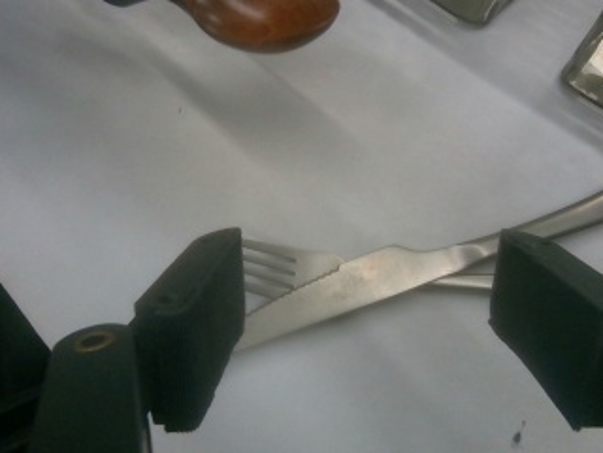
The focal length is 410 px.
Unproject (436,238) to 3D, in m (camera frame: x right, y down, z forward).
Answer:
(0.061, 0.006, 0.180)

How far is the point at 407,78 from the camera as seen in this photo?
0.213m

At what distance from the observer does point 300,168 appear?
19.9 cm

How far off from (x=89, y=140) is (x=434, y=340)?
0.629 feet

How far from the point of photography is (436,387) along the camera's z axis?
0.158m

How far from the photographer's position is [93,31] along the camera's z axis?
0.242 m

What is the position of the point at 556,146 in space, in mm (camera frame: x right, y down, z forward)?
(126, -39, 192)

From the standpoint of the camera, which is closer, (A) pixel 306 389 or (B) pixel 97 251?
(A) pixel 306 389

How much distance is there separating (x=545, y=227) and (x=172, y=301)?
0.169 metres

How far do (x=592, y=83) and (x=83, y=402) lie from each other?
0.776ft

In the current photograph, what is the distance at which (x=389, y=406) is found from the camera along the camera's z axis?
158 millimetres

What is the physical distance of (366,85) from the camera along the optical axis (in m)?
0.214

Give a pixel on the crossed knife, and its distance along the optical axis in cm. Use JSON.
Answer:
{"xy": [375, 278], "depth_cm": 16.8}

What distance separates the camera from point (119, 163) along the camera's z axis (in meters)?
0.208

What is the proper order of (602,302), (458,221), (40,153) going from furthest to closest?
1. (40,153)
2. (458,221)
3. (602,302)

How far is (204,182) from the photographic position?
0.658 feet

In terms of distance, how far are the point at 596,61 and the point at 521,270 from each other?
16.1cm

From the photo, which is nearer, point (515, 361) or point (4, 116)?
point (515, 361)
